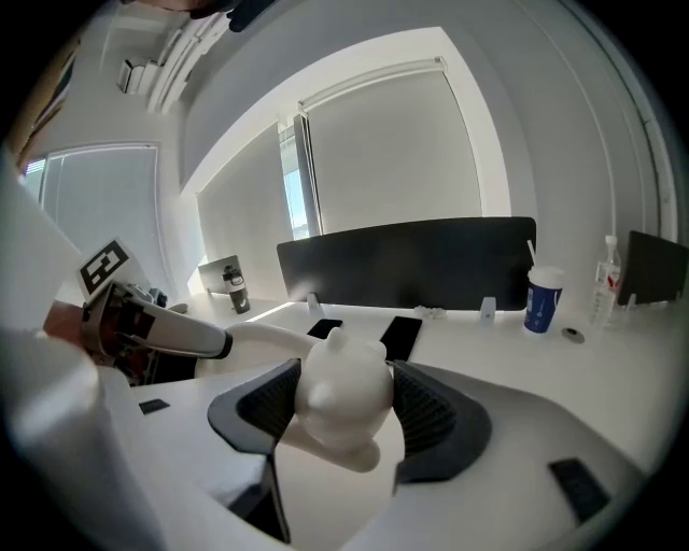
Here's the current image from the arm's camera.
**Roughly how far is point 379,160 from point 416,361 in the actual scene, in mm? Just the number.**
728

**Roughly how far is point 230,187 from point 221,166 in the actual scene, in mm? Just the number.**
282

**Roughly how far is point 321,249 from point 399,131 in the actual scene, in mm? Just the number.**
597

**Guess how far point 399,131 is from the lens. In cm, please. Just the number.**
51.4

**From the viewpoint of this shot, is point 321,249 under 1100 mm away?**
Yep.

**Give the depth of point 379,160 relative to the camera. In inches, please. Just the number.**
23.1

